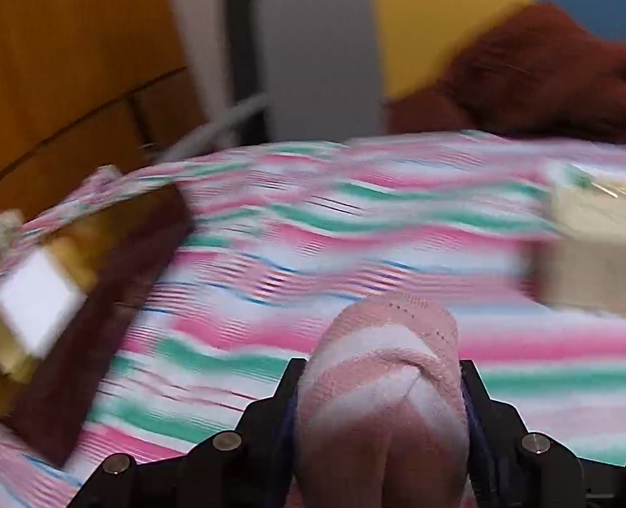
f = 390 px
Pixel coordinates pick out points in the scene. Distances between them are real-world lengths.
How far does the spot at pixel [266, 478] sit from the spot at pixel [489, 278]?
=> around 18.2 centimeters
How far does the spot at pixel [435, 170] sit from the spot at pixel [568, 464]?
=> around 30.0 centimeters
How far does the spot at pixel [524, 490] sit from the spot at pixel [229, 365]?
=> around 17.0 centimeters
